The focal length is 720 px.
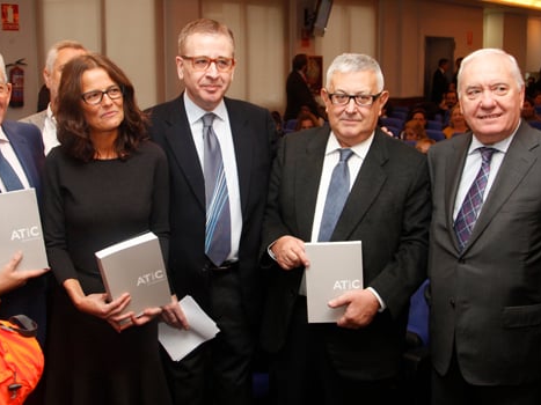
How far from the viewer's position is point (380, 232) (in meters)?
2.38

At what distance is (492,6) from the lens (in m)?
18.4

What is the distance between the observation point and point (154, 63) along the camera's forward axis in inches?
403

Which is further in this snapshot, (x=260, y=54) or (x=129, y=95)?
(x=260, y=54)

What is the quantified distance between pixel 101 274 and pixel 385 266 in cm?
92

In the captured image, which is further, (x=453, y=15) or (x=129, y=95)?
(x=453, y=15)

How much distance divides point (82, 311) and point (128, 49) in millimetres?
8134

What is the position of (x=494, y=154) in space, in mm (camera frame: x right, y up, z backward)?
(686, 148, -2218)

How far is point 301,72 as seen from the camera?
10.0m

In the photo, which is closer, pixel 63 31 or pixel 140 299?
pixel 140 299

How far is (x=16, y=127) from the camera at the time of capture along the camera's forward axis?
2748mm

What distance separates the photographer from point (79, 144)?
93.8 inches

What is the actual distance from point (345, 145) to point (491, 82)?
0.54 metres

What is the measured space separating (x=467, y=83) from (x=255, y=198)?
0.88m

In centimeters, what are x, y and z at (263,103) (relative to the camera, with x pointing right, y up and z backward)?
(-12, 174, -1274)

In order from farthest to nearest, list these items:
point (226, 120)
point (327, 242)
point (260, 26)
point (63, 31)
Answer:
point (260, 26) > point (63, 31) > point (226, 120) > point (327, 242)

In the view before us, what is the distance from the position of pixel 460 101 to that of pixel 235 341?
1176 mm

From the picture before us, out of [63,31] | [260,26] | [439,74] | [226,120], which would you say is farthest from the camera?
[439,74]

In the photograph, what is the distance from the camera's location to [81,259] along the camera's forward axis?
241 centimetres

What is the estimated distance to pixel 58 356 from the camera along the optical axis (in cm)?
251

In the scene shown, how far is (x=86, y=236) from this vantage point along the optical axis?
2387 millimetres

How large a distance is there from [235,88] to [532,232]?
10.2m

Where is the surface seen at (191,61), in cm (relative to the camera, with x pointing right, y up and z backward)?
(-28, 51, -262)
